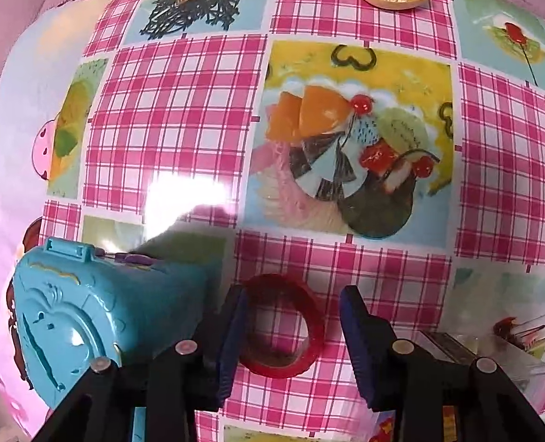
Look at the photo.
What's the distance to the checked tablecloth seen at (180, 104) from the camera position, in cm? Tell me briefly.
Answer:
The checked tablecloth seen at (180, 104) sits 16.3 cm from the camera.
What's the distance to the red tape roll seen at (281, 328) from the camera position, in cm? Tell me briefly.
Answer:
The red tape roll seen at (281, 328) sits 15.2 cm from the camera.
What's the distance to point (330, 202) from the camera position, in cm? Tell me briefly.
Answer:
Point (330, 202) sits 14.9 cm from the camera.
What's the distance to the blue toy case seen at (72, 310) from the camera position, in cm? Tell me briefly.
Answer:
The blue toy case seen at (72, 310) sits 7.7 cm from the camera.
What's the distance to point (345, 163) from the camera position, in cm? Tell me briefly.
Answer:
Point (345, 163) sits 14.8 cm from the camera.
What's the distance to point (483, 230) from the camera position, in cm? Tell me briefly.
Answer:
Point (483, 230) sits 13.4 cm from the camera.
